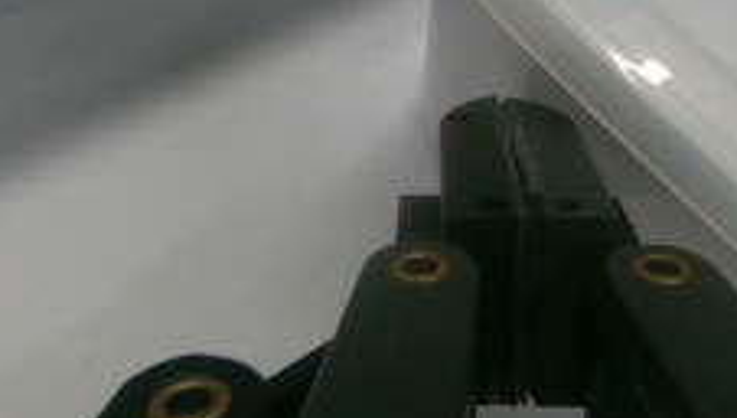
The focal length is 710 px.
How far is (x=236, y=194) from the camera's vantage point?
143mm

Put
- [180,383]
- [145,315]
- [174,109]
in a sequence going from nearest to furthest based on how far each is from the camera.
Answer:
1. [180,383]
2. [145,315]
3. [174,109]

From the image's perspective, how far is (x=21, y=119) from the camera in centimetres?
15.0

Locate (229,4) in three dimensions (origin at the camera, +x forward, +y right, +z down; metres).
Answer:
(0.166, -0.031, -0.047)

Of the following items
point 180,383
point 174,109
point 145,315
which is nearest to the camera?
point 180,383

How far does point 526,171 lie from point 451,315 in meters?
0.031

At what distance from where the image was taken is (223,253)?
5.42 inches

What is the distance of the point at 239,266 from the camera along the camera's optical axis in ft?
0.448

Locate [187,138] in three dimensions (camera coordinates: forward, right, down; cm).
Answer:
(14.9, -3.6, -1.4)

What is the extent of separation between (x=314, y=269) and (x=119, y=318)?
3.5 centimetres

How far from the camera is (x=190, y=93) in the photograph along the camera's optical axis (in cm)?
15.4

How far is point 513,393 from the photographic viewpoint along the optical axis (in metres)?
0.085

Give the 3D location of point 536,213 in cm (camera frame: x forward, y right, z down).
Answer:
(8.3, 2.0, 0.1)

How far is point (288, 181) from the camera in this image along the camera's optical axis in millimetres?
145

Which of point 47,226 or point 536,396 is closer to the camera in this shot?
point 536,396

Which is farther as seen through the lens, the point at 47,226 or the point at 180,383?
the point at 47,226

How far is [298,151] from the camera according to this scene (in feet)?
0.487

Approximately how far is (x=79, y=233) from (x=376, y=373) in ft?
0.309

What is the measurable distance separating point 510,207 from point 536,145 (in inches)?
0.74

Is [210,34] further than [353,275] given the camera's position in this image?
Yes

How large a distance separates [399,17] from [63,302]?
3.64 inches

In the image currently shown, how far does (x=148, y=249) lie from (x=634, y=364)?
0.097 metres

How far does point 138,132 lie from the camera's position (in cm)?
14.9
